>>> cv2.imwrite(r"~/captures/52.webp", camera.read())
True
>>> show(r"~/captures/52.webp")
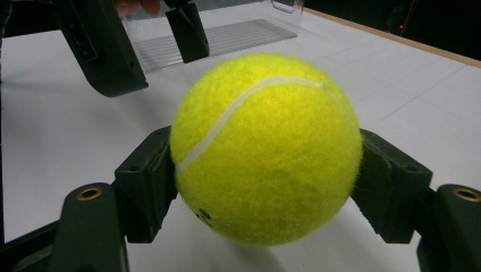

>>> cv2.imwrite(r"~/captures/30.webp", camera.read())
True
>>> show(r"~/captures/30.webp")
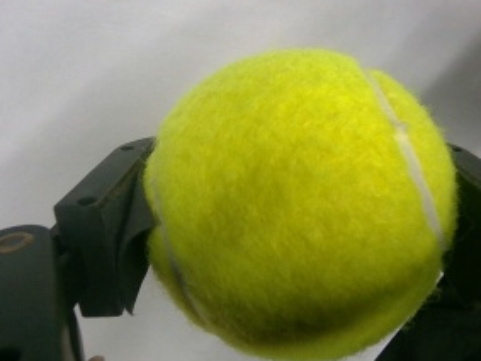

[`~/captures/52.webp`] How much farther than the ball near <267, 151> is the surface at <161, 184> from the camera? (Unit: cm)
2.0cm

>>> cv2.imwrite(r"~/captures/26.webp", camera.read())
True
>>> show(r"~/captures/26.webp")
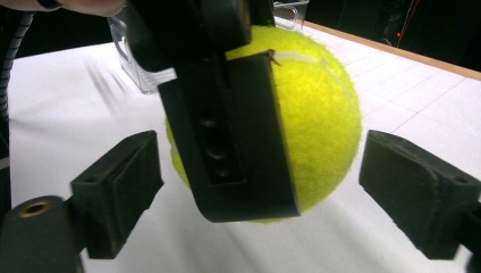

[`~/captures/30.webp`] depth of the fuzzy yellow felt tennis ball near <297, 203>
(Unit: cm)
5.1cm

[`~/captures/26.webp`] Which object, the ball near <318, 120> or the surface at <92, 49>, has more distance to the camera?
The surface at <92, 49>

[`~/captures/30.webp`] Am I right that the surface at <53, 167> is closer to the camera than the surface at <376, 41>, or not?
Yes

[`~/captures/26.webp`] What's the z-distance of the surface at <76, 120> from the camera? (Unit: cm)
23.2cm

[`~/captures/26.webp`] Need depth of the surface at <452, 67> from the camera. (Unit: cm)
38.5cm

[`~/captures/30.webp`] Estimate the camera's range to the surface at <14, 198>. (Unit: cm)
14.6cm

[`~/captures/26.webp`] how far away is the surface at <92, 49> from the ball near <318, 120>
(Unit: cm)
41.9cm

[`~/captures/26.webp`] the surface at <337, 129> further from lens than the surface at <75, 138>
No

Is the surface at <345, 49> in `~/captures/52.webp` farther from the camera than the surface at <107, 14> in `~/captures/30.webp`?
Yes

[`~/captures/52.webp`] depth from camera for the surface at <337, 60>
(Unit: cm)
31.9cm

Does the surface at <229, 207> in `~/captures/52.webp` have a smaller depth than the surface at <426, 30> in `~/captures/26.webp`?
Yes

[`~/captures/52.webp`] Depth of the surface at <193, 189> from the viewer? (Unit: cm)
6.0cm

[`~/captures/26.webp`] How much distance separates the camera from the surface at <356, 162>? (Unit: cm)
19.9cm

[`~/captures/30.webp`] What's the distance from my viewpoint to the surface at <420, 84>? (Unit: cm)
18.1cm

